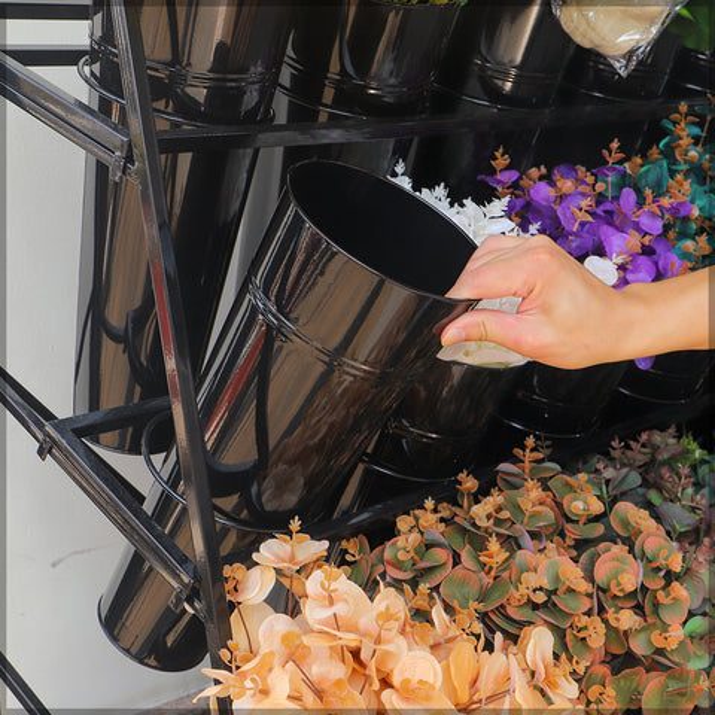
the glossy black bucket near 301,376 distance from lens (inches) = 30.3
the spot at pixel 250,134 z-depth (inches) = 30.5
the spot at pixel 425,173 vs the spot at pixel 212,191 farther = spot at pixel 425,173
